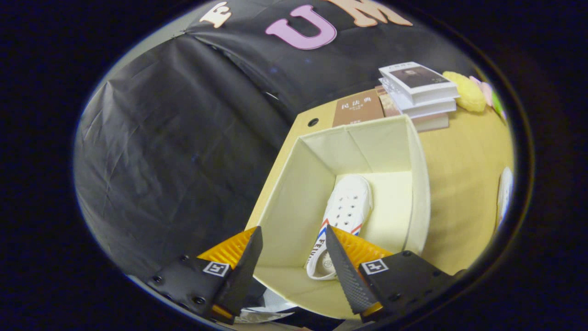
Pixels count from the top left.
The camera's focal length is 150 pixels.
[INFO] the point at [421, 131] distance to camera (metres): 0.270
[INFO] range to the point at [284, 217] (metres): 0.240
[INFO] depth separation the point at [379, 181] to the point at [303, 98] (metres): 0.536
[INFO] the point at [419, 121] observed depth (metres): 0.252
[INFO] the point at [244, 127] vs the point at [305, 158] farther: point at [244, 127]
